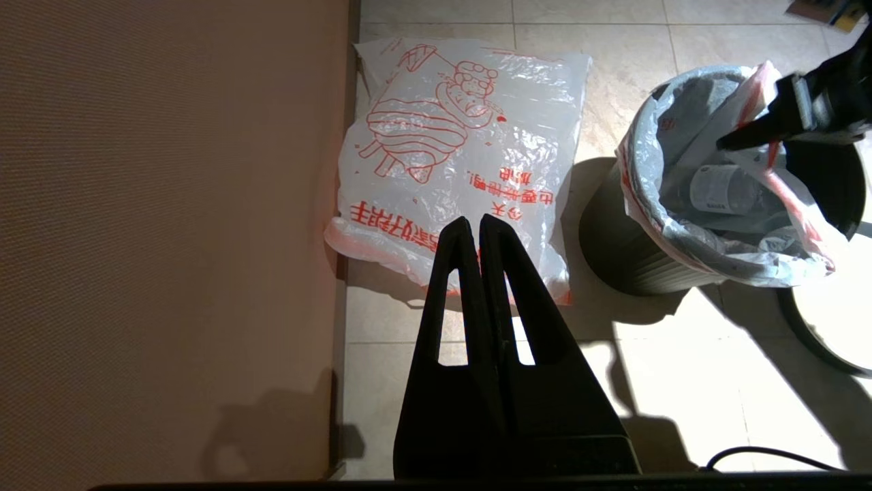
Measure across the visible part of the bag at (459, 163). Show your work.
Physical size ≈ 36.2 cm
Edges: (341, 150), (566, 176)
Size in pixels = √((566 - 341)² + (176 - 150)²) = 226 px
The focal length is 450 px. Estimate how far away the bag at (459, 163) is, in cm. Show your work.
Distance from the camera = focal length · physical size / size in pixels = 450 · 36.2 / 226 = 72.1 cm
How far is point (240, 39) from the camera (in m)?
0.34
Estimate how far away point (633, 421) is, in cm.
69.1
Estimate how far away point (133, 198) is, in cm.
22.6
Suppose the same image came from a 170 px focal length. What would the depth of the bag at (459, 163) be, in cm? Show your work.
Distance from the camera = focal length · physical size / size in pixels = 170 · 36.2 / 226 = 27.2 cm
